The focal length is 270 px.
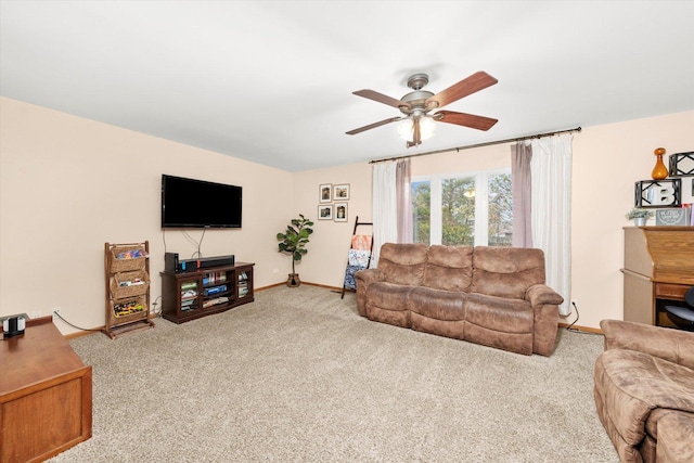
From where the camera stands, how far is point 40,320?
7.16 feet

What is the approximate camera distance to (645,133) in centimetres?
279

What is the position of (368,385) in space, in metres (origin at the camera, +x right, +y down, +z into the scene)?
(0.16, 1.16, 2.02)

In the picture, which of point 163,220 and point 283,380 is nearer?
point 283,380

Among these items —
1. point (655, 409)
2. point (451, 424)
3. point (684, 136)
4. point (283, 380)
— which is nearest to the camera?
point (655, 409)

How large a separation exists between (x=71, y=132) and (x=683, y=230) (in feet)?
19.2

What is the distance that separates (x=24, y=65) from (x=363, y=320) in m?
3.75

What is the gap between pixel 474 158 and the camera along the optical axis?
3.75 meters

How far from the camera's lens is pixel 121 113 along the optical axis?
2.73 meters

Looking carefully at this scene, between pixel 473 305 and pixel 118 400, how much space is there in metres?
3.01

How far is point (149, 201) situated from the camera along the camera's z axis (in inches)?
135

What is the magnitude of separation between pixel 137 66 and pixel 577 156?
4.34 meters

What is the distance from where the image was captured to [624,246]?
2918 mm

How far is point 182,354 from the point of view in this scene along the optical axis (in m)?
2.48

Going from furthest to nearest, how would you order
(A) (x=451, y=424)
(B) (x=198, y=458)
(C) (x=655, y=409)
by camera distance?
(A) (x=451, y=424) → (B) (x=198, y=458) → (C) (x=655, y=409)

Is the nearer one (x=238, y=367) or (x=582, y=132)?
(x=238, y=367)

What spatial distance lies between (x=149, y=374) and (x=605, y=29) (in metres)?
3.86

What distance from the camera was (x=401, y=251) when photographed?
12.6 feet

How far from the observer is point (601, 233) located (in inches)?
119

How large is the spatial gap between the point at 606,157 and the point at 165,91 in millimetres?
4486

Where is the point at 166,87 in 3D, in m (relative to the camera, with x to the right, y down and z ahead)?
(-1.49, -1.19, 2.22)

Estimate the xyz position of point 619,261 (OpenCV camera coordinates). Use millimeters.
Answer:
(2994, 333, 2947)

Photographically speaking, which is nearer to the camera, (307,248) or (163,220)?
(163,220)
